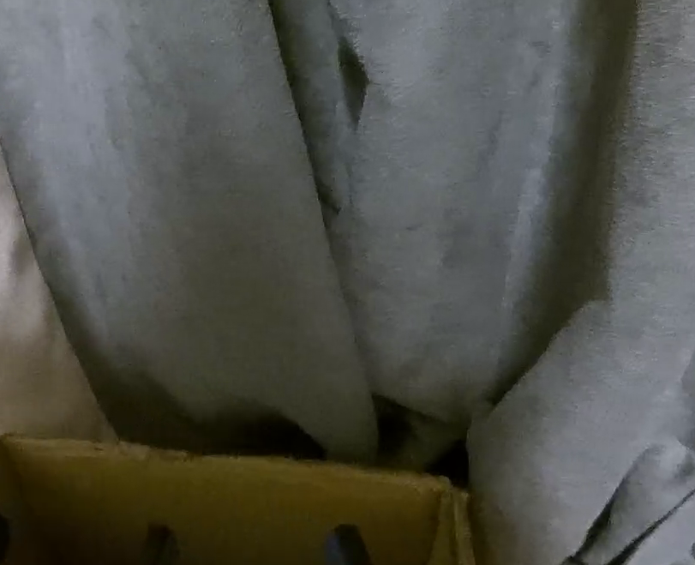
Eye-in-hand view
the spot at pixel (x=188, y=399) z-depth - 252 millimetres
the spot at pixel (x=395, y=58) or the spot at pixel (x=310, y=519) nearer camera - the spot at pixel (x=395, y=58)
farther object (the spot at pixel (x=414, y=56) | the spot at pixel (x=351, y=418)) - the spot at pixel (x=351, y=418)
the spot at pixel (x=56, y=399) camera range - 249 millimetres
